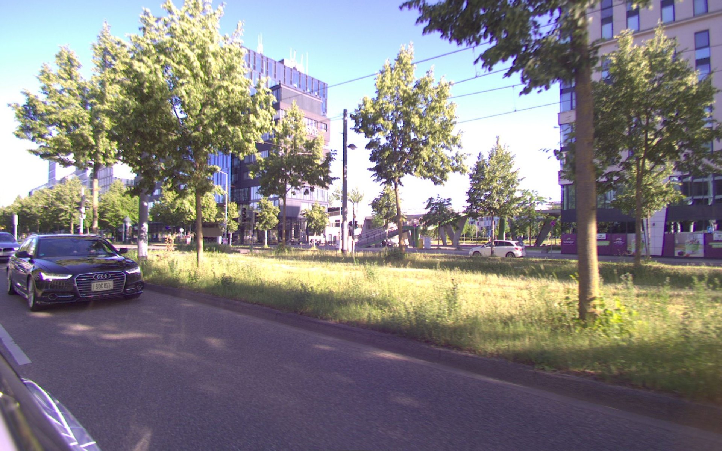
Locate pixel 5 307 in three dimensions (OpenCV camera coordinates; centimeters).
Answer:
(-693, 160, 742)

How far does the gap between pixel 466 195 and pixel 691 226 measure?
18.9 meters

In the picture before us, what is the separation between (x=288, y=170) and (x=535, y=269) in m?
18.2

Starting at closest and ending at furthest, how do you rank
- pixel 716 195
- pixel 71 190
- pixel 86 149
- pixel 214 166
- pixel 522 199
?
1. pixel 214 166
2. pixel 86 149
3. pixel 522 199
4. pixel 716 195
5. pixel 71 190

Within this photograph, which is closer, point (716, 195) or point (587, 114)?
point (587, 114)

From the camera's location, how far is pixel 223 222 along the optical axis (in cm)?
5132

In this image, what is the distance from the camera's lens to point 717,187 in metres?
30.0

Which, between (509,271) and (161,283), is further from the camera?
(509,271)

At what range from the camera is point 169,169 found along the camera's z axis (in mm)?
10914

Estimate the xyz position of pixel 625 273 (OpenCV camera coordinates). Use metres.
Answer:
(8.66, 1.54, 12.01)

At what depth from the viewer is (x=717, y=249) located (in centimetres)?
2988

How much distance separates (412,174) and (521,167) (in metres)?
12.3

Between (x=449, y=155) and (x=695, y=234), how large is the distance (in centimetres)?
2558

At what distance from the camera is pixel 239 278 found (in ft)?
31.8

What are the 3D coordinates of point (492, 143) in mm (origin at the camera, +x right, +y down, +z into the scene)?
(10338, -5954, 28346)

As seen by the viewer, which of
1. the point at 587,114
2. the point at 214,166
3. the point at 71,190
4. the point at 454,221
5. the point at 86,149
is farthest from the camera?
the point at 71,190

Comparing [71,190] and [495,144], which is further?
[71,190]

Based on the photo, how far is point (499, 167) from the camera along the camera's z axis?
26836 millimetres

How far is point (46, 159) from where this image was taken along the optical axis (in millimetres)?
16850

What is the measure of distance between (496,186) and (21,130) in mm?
26542

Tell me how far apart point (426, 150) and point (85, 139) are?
598 inches

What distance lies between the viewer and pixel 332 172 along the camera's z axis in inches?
1051

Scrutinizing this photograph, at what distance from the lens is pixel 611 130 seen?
13.1 meters
